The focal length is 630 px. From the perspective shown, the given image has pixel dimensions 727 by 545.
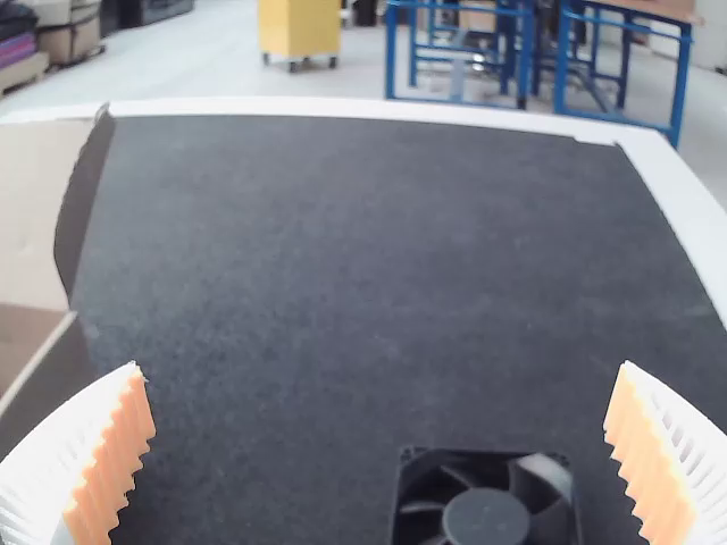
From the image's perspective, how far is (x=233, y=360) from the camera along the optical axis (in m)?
0.43

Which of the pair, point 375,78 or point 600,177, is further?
point 375,78

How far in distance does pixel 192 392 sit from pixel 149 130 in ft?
2.15

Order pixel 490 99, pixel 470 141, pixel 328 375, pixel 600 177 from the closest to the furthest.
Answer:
pixel 328 375
pixel 600 177
pixel 470 141
pixel 490 99

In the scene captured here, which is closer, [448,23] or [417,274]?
[417,274]

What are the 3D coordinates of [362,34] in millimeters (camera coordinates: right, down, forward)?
(-98, -2708, 6258)

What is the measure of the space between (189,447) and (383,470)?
0.382 ft

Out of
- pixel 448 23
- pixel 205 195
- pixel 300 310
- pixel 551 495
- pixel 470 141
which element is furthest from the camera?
pixel 448 23

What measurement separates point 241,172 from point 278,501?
50.2 centimetres

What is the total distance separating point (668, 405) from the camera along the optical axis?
10.4cm

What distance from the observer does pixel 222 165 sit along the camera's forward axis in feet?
2.49

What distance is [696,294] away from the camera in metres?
0.51

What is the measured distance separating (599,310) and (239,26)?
6980 mm

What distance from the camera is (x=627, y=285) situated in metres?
0.53

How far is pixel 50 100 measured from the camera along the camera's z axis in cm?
445.7

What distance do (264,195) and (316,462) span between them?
1.290 feet

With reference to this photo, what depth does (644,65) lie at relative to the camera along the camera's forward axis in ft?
17.94

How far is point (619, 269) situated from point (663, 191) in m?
0.27

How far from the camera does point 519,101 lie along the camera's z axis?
350.8cm

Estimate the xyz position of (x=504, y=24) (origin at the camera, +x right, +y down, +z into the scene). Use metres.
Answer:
(0.931, -1.839, 3.955)

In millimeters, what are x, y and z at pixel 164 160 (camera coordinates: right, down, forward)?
(-279, -168, 785)

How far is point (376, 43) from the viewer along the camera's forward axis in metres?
5.80
